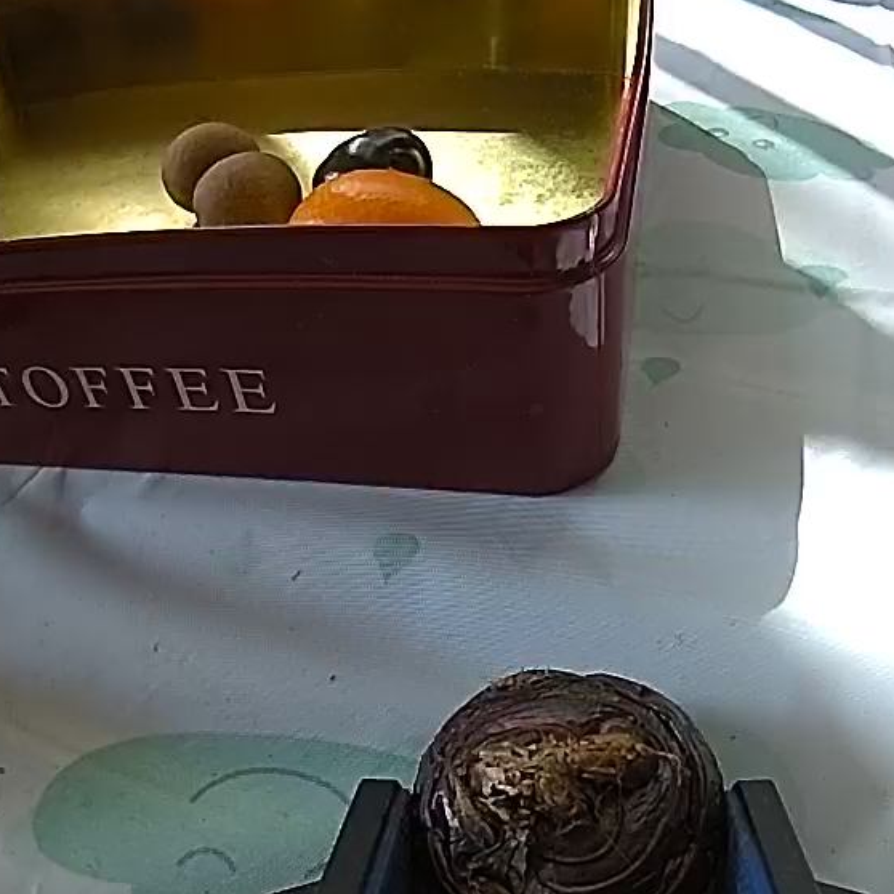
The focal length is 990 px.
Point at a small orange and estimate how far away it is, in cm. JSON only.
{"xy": [369, 193], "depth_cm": 17.2}
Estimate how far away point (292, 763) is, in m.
0.135
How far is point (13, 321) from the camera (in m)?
0.146
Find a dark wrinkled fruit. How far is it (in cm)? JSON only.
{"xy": [572, 821], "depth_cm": 10.6}
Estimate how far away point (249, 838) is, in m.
0.127
